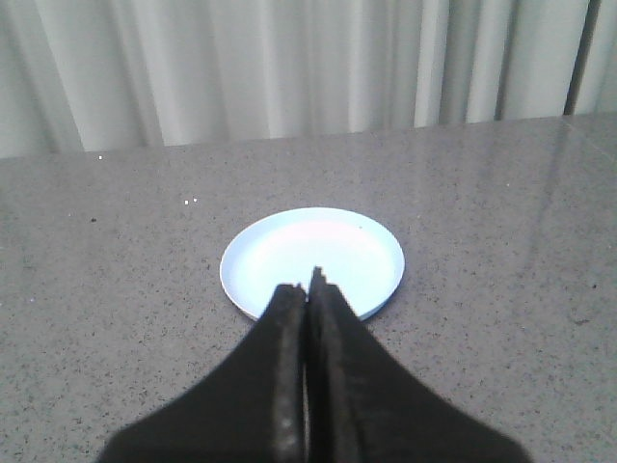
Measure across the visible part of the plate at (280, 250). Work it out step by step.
Actual size ≈ 18.4 cm
Edge pixels: (221, 263), (404, 263)
Apparent size = 404 - 221 = 183 px
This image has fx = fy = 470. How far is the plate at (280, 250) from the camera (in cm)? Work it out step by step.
Distance from the camera = focal length * actual size / apparent size = 470 * 18.4 / 183 = 47.3 cm
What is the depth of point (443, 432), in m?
0.062
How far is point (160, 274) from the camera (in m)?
0.504
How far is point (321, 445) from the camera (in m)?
0.082
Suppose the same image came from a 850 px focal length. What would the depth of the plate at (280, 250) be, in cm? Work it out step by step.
Distance from the camera = focal length * actual size / apparent size = 850 * 18.4 / 183 = 85.5 cm
